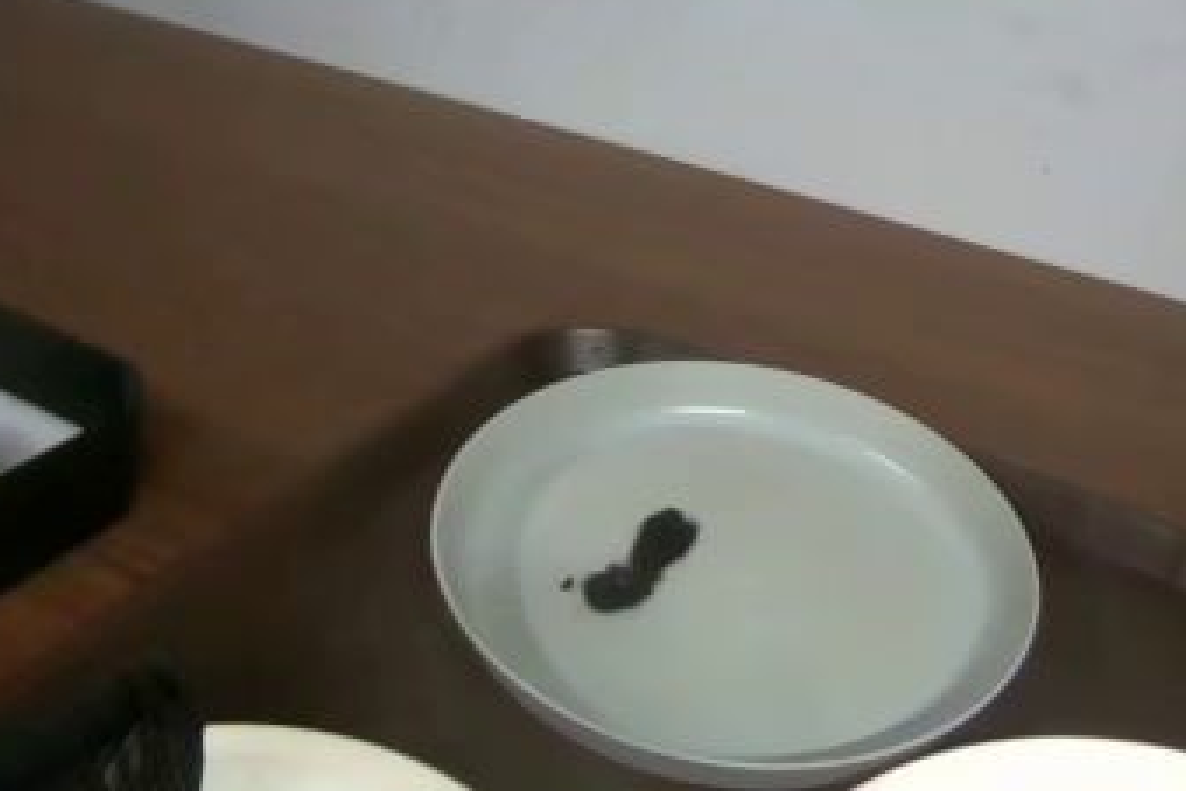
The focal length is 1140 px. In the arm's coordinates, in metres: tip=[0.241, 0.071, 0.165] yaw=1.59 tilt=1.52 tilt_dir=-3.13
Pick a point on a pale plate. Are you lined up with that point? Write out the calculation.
Pale plate: at (827, 638)
Going straight down, the gripper lands: below the picture
Gap right in the picture ≈ 0.049 m
Gap up in the picture ≈ 0.192 m
Picture right, in the arm's axes = (cos(yaw), sin(yaw)) = (cos(1.59), sin(1.59)) = (-0.019, 1.000)
Picture up, in the arm's axes = (-sin(yaw), cos(yaw)) = (-1.000, -0.019)
Move = gap right × picture right + gap up × picture up = 0.049 × (-0.019, 1.000) + 0.192 × (-1.000, -0.019) = (-0.193, 0.045) m
New position = tip + move = (0.241, 0.071) + (-0.193, 0.045) = (0.048, 0.116) m
Distance to move = √((-0.193)² + 0.045²) = 0.198 m
Lined up (within 0.02 m)? 0.198 ≥ 0.02, so no
